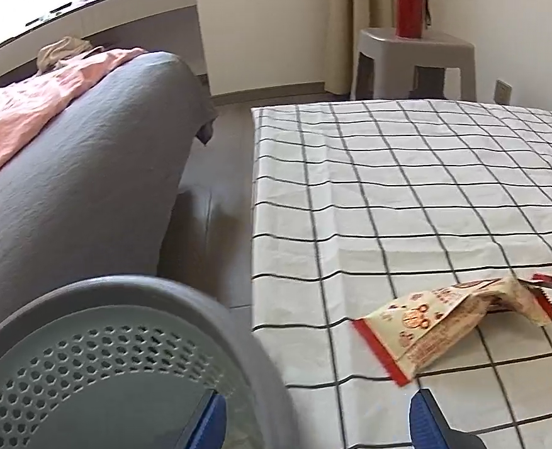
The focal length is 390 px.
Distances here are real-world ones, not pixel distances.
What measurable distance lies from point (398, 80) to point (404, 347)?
2.994ft

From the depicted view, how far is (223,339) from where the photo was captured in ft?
0.633

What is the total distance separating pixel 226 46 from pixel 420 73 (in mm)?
1178

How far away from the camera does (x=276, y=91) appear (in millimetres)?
1956

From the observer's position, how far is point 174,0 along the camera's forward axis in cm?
178.9

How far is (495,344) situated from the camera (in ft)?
0.633

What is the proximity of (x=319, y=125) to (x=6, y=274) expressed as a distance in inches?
14.98

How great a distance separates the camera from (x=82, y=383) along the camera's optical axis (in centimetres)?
27.4

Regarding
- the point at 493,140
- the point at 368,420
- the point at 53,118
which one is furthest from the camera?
the point at 53,118

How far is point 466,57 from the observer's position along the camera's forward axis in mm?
908

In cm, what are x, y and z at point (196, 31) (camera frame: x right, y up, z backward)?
(-46.5, 111.3, -197.9)

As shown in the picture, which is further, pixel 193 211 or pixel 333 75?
pixel 333 75

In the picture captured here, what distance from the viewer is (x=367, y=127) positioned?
453mm

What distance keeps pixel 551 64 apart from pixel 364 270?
107.6 centimetres

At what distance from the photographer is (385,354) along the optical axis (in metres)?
0.196

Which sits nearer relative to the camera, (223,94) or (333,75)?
(333,75)

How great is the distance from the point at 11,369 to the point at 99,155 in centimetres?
36.5

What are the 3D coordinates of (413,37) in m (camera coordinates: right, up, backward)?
(0.361, 0.547, -0.957)

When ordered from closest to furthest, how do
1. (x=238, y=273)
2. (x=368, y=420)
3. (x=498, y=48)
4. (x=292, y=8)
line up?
(x=368, y=420), (x=238, y=273), (x=498, y=48), (x=292, y=8)

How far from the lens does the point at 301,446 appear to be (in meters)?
0.144

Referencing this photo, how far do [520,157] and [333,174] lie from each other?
0.753ft

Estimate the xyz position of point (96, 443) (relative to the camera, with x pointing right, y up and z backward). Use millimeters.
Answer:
(-174, -189, -289)

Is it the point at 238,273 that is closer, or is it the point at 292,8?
the point at 238,273
